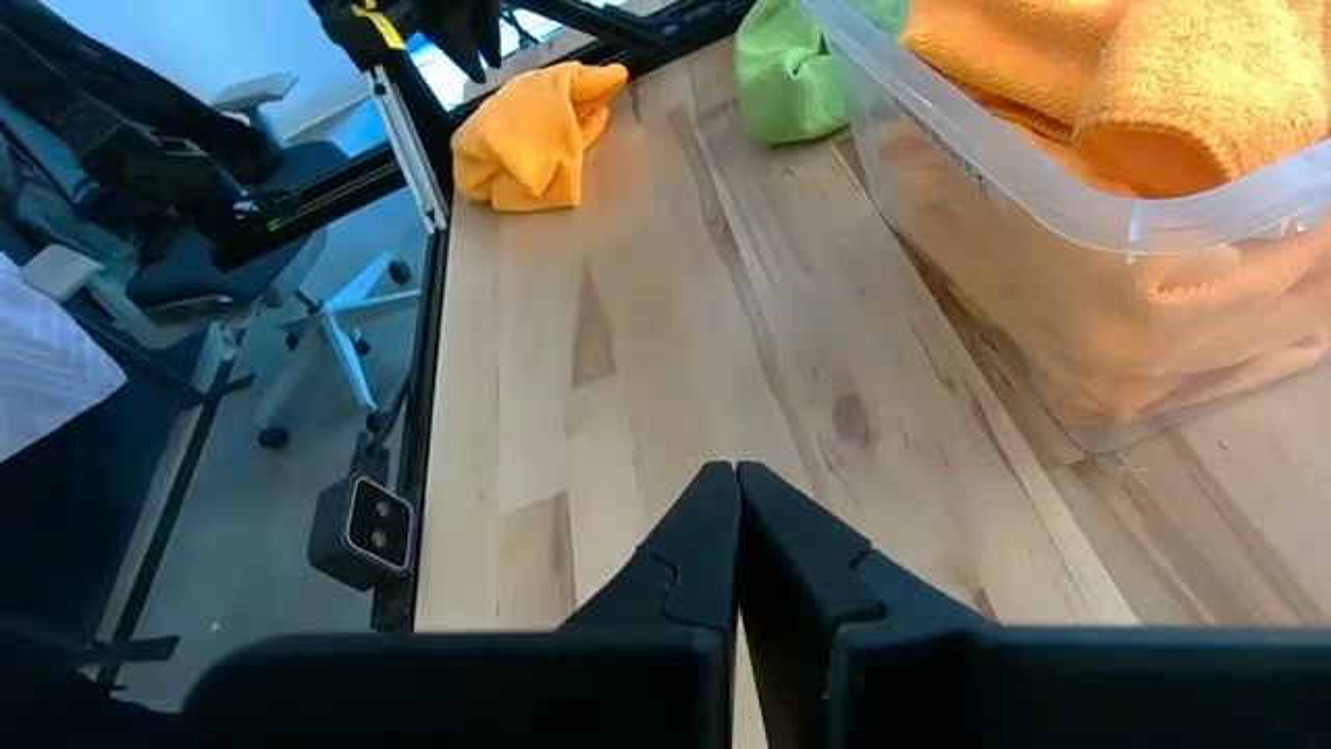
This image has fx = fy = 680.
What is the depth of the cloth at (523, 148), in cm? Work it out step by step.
True span: about 12.5 cm
Endpoints: (501, 208), (556, 65)
Apparent span = sqrt((556 - 501)^2 + (208 - 65)^2) = 153 px
Depth = focal length * true span / apparent span = 680 * 12.5 / 153 = 55.6 cm
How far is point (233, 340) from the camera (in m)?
2.27
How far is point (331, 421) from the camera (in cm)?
186.4
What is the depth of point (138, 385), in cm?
206.2
